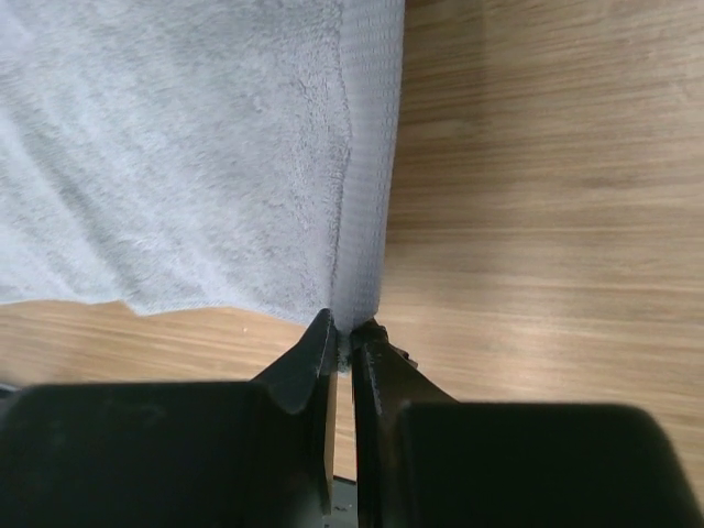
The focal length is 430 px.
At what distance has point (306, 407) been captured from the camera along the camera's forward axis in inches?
2.55

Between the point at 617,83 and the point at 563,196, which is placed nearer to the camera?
the point at 617,83

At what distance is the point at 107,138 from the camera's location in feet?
0.549

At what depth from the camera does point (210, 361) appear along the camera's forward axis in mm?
257

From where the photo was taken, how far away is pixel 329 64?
0.381ft

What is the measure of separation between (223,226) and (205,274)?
1.40 inches

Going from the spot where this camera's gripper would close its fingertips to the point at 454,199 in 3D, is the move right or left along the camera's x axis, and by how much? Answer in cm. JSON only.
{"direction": "right", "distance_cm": 3.3}

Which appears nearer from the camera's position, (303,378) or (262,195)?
(303,378)

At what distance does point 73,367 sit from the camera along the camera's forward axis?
365mm

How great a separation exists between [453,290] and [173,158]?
0.114m

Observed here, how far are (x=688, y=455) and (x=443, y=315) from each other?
107 mm

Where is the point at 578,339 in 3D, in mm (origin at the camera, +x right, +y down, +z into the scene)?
(76, 26, 144)

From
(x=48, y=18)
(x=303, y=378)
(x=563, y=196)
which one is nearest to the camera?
(x=303, y=378)

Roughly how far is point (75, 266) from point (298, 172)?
0.558 ft

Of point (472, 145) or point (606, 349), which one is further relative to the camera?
point (606, 349)

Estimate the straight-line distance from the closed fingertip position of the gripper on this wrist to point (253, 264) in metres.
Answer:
0.054

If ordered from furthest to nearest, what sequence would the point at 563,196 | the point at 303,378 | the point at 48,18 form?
the point at 48,18, the point at 563,196, the point at 303,378

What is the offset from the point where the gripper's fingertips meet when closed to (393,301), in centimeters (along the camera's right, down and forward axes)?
(1.8, -0.3, 1.7)

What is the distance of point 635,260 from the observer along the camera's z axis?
0.119 meters

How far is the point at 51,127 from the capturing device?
17.5cm

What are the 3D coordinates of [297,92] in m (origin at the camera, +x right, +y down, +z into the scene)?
(-0.016, -0.050, 0.125)

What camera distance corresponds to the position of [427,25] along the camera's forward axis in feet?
0.331

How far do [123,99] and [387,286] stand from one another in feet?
0.381

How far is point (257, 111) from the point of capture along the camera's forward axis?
0.442 feet

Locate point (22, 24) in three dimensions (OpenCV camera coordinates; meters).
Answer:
(-0.112, -0.081, 0.145)

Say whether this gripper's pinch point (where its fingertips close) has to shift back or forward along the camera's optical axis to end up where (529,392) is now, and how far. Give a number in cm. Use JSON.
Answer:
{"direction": "forward", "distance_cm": 2.1}

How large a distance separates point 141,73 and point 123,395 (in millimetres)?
140
